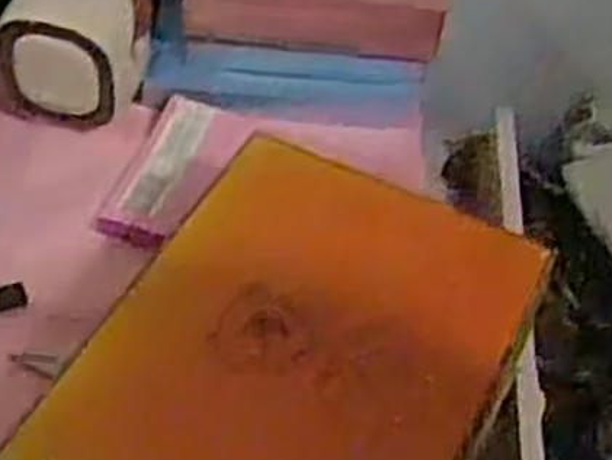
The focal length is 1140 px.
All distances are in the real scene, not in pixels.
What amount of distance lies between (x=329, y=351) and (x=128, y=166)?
0.255m

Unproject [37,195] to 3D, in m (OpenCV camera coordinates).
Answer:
(-0.185, -0.023, 0.784)

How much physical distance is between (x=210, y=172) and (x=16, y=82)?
5.82 inches

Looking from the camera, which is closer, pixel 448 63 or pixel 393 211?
pixel 393 211

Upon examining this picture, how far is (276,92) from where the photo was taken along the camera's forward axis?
2.827 ft

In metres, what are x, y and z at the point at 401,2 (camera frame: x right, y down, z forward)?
(0.070, -0.167, 0.859)

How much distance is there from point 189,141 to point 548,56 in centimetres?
29.1

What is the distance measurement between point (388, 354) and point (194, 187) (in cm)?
22.3

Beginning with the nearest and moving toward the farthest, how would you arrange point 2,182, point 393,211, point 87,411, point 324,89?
point 87,411, point 393,211, point 2,182, point 324,89

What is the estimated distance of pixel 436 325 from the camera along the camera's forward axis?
648mm

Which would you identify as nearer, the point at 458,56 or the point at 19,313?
the point at 19,313

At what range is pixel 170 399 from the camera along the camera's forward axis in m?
0.612

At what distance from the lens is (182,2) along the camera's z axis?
0.838 metres

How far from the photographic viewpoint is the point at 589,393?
83.3 cm

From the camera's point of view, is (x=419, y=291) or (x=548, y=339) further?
(x=548, y=339)

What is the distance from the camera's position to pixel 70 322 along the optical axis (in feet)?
2.357

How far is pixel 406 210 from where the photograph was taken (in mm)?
690

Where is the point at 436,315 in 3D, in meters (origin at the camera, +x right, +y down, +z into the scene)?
(0.074, 0.049, 0.651)

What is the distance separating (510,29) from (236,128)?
226 mm

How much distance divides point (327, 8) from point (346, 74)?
0.169 feet

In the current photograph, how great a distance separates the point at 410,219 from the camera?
0.686m

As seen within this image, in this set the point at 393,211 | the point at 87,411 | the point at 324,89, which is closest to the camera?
the point at 87,411

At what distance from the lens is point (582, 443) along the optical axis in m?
0.814
